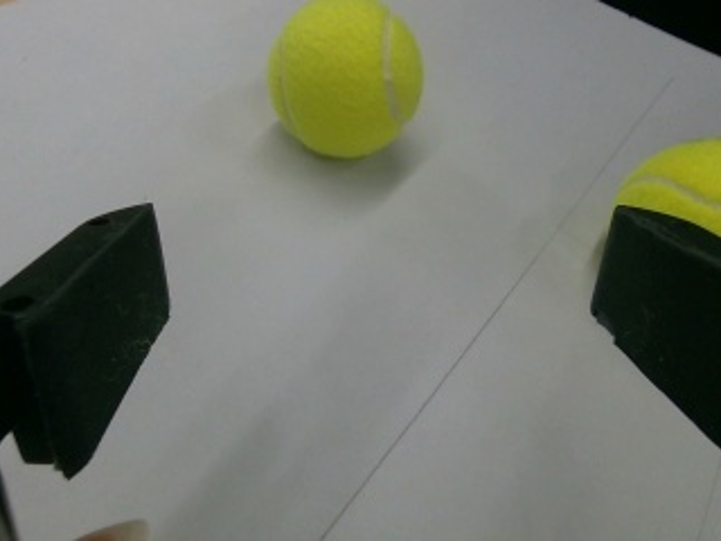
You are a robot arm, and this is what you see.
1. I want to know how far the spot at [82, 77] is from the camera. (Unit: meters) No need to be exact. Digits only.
0.24
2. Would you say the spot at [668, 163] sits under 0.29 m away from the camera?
yes
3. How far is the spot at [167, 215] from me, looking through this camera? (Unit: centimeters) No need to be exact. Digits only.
20
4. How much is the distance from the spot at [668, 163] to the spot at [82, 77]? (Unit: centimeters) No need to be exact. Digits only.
26
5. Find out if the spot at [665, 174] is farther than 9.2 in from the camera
no
